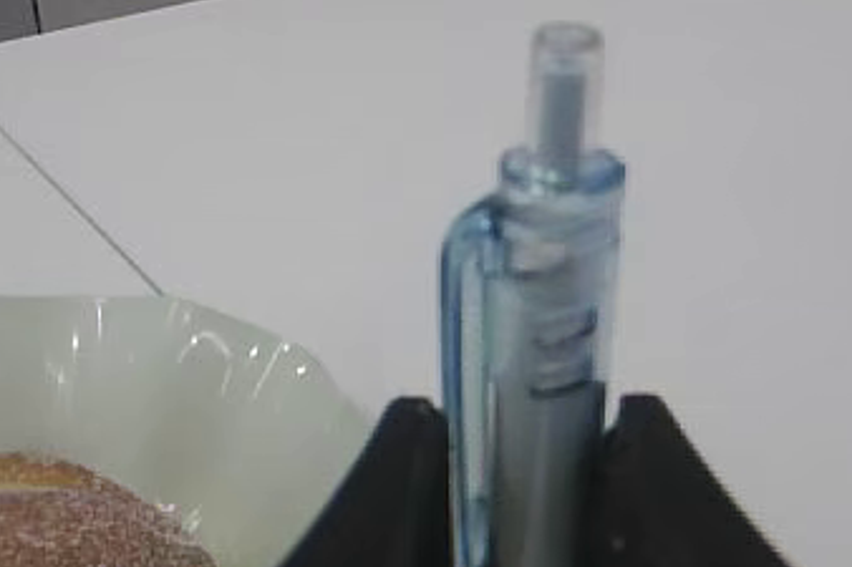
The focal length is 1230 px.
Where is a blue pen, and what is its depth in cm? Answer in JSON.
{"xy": [533, 258], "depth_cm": 10.0}
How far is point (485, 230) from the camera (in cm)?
10.1
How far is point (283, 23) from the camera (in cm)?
79.7
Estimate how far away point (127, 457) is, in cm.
40.0
